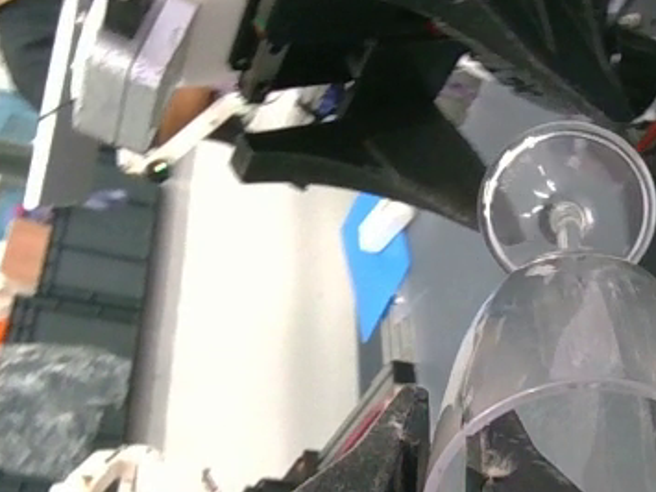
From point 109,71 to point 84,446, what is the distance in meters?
2.07

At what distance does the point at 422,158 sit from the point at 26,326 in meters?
2.28

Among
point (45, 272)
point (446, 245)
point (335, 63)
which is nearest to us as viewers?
point (335, 63)

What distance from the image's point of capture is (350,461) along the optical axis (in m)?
0.10

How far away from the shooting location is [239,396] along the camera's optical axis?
2368 millimetres

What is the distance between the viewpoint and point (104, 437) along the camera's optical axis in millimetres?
2205

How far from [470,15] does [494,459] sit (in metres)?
0.19

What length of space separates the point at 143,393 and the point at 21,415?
0.30 m

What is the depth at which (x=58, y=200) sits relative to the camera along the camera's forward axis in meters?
1.06

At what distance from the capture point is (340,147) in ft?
1.08

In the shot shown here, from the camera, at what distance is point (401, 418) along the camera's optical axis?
0.391 feet

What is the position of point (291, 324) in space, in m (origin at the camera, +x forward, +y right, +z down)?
(2.534, -0.103, 0.244)

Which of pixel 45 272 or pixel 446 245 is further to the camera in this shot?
pixel 45 272

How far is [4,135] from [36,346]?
1.10 meters

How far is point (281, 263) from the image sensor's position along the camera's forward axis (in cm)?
265.1

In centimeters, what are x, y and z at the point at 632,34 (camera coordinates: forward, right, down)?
(55.1, 21.6, -15.2)

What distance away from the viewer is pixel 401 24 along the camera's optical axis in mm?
310

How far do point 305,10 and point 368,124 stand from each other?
0.226 feet

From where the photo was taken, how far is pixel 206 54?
0.919 feet

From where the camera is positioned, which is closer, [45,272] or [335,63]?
[335,63]

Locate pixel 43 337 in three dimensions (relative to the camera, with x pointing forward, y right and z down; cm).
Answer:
(242.7, -77.7, 26.2)

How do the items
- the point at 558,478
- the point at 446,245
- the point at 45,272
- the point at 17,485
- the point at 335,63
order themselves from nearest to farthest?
the point at 558,478, the point at 335,63, the point at 446,245, the point at 17,485, the point at 45,272
